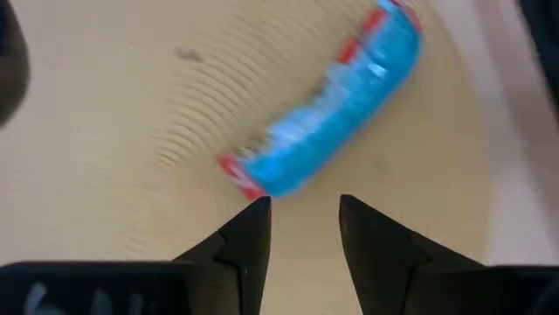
Prompt: How far is it from the fingertips to the blue granola bar at <327, 123>?
Response: The blue granola bar at <327, 123> lies roughly 1.9 inches from the fingertips.

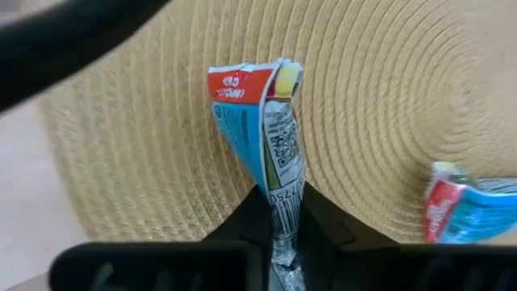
Prompt: How far is it from the fingertips to the bar at <262, 130>?
Response: The bar at <262, 130> lies roughly 1.6 inches from the fingertips.

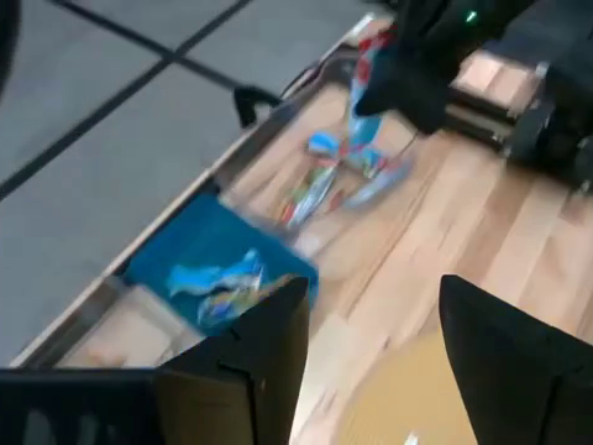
Prompt: How far is it from the fingertips to the blue bin at <210, 267>?
Response: The blue bin at <210, 267> lies roughly 16.5 inches from the fingertips.

